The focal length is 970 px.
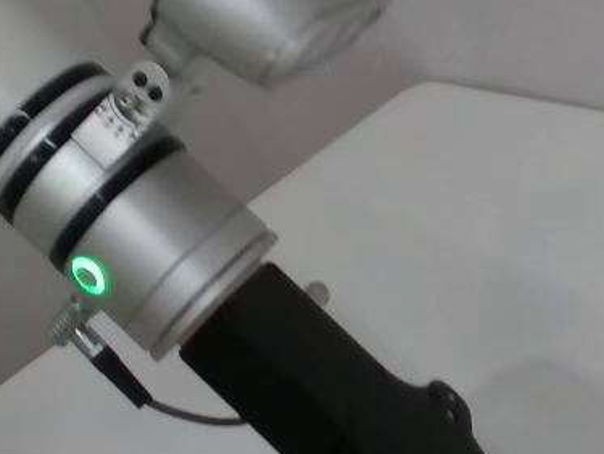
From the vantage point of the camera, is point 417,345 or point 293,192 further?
point 293,192

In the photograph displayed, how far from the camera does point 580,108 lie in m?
0.728

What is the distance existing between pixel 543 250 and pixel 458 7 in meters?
0.219

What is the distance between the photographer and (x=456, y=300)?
2.036 ft

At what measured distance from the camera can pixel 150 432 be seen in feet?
2.173

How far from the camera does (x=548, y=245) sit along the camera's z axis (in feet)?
2.037

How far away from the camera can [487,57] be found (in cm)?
76.3

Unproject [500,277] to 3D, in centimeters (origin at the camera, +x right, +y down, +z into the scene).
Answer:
(12.3, 3.2, 61.8)

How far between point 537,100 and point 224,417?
1.131ft

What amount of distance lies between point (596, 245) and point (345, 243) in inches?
7.61

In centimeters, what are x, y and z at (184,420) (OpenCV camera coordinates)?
(-8.0, 13.2, 65.5)

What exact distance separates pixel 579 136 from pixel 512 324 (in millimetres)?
187

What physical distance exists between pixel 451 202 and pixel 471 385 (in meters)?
0.190

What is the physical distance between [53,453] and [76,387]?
6.9 cm

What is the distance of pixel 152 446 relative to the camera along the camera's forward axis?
0.649m

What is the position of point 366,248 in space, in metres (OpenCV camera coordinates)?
(0.047, 0.016, 0.713)

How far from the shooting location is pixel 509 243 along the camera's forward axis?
2.099 ft

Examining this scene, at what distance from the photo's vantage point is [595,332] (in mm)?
542

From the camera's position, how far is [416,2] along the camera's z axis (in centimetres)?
78.2
